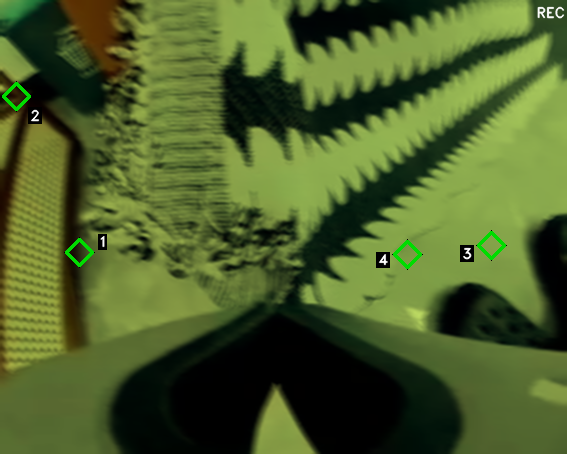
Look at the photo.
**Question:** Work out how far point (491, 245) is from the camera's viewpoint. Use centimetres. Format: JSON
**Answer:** {"estimate_cm": 37}

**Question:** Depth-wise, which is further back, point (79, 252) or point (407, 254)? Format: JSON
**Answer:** {"estimate": "point (79, 252)"}

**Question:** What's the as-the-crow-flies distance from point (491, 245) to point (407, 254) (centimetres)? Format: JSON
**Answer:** {"estimate_cm": 13}

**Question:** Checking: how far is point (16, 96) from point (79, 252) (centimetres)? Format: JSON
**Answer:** {"estimate_cm": 30}

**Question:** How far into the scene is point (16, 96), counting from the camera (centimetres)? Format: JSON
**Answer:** {"estimate_cm": 35}

